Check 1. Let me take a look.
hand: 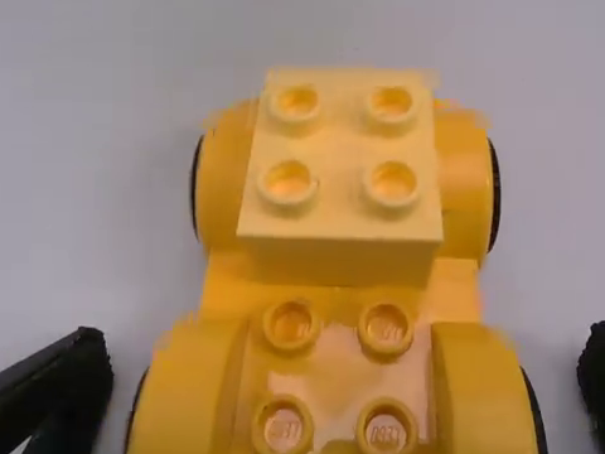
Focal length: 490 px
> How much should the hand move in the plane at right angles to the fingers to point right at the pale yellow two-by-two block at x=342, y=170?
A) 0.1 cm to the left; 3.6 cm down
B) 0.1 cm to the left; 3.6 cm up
B
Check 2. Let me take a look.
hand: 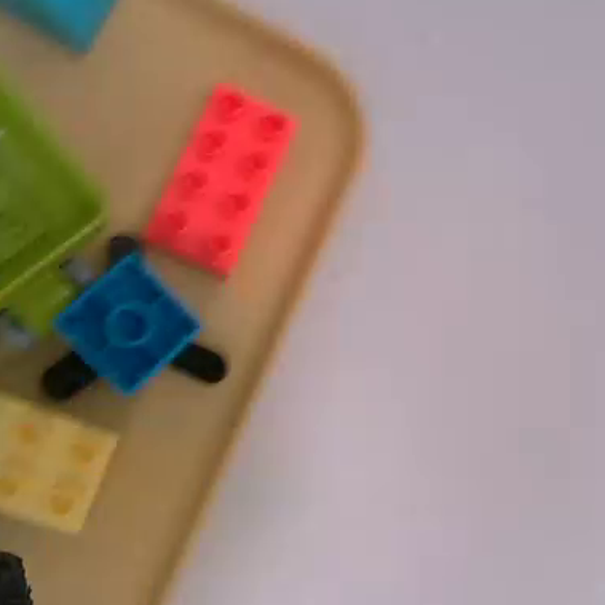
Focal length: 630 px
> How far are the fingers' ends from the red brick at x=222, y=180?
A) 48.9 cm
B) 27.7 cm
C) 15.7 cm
C
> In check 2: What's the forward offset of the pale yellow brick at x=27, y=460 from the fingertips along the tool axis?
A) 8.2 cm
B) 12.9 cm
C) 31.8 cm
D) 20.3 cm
A
